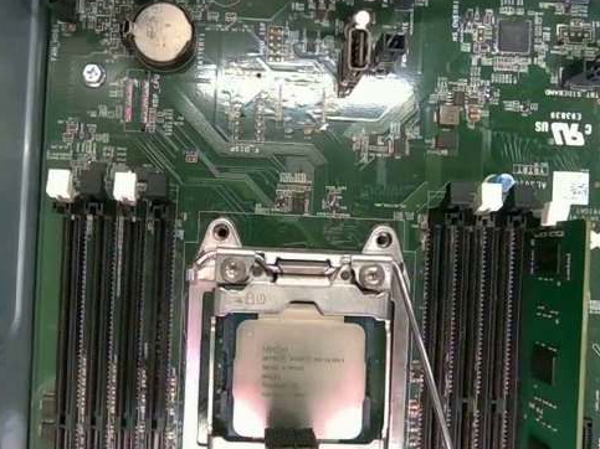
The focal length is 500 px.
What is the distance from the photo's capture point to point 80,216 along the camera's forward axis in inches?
6.16

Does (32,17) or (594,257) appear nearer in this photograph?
(32,17)

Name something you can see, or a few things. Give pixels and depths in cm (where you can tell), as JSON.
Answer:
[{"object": "cpu", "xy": [298, 373], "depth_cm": 16.0}, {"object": "green memory stick", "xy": [543, 376], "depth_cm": 15.8}, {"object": "green motherboard", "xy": [240, 117], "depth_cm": 17.1}, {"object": "thin wire lever", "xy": [430, 376]}]

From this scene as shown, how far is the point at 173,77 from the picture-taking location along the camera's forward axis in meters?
0.169

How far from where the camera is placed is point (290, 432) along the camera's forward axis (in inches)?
5.81

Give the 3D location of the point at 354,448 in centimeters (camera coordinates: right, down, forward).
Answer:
(1.8, 7.4, 16.2)

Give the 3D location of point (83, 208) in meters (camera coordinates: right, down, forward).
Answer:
(-0.068, -0.005, 0.151)

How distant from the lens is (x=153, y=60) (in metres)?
0.163

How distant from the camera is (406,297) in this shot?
168 mm

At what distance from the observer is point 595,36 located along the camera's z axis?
0.607 feet

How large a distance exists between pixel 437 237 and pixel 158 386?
0.107 metres

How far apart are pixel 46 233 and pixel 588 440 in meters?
0.198

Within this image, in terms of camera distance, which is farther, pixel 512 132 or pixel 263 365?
pixel 512 132

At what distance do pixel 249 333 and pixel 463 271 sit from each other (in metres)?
0.076

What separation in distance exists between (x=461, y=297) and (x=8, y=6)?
0.171 meters

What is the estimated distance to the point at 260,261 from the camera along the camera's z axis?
0.534 ft

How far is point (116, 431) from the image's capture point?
158 mm
